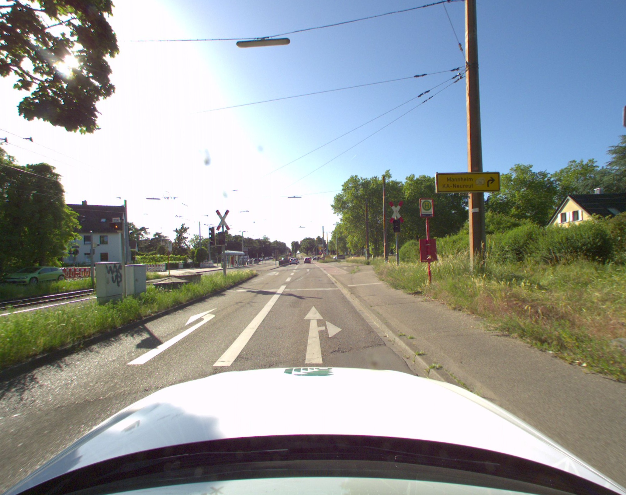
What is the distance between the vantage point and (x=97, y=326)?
5.66 meters

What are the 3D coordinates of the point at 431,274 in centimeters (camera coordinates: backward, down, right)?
(-954, 87, 379)

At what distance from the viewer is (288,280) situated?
18.7m

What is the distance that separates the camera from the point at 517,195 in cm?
5765

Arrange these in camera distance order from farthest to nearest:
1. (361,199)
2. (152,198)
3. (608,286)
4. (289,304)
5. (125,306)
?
(361,199) → (152,198) → (289,304) → (125,306) → (608,286)

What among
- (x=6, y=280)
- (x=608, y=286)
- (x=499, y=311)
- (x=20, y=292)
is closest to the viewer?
(x=499, y=311)

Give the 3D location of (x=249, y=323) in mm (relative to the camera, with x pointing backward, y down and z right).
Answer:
(-6664, 1723, -1460)

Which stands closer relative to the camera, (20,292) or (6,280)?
(20,292)

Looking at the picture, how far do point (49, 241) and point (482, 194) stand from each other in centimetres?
7091

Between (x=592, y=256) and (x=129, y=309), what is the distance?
1524 centimetres

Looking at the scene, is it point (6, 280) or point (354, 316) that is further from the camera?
point (6, 280)

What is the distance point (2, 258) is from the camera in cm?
2347

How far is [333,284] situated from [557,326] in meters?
12.0

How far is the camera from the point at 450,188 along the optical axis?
9.20m

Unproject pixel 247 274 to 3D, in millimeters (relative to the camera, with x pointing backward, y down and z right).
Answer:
(-20896, 1928, -4730)

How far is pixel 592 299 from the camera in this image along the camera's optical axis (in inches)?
201

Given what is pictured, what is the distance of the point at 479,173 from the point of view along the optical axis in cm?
925

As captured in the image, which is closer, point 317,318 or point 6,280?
point 317,318

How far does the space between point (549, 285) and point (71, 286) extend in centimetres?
2076

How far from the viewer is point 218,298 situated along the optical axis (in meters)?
11.2

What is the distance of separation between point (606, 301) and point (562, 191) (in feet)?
234

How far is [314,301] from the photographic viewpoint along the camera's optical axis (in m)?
9.82

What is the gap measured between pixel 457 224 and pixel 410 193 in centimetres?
1155
